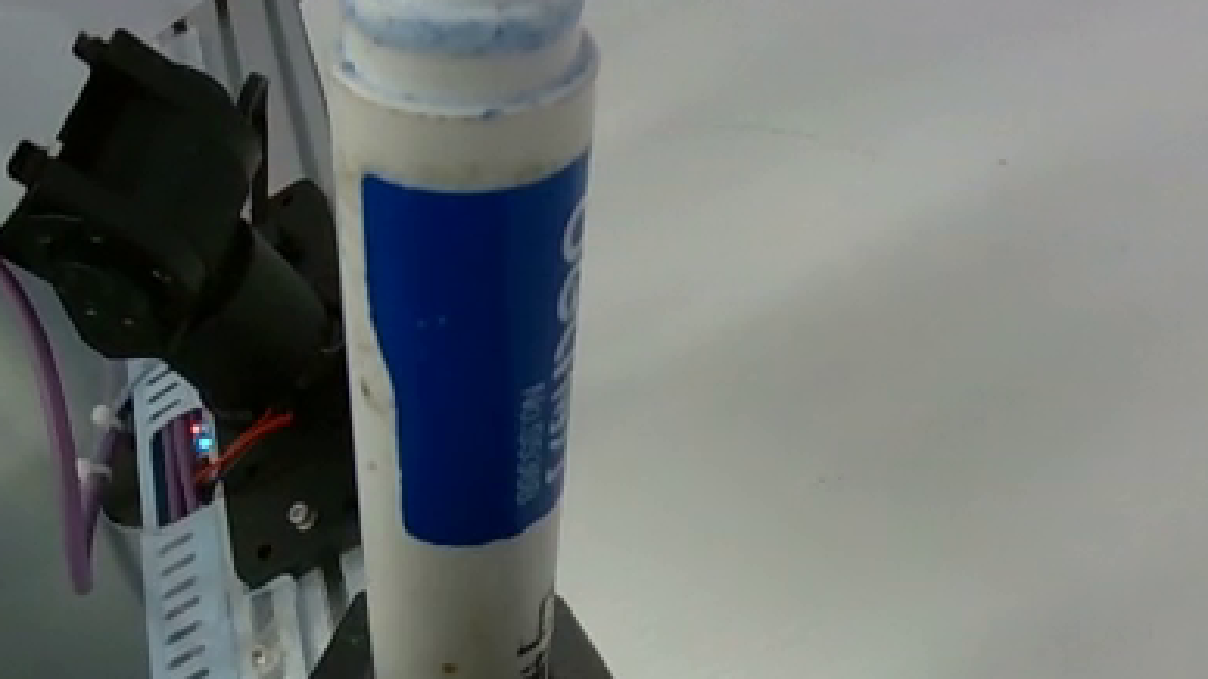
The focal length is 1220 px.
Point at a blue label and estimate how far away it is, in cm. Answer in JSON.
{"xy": [471, 272], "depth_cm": 6.9}
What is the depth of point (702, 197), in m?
0.451
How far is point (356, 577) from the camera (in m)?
0.439
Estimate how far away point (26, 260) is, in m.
0.397
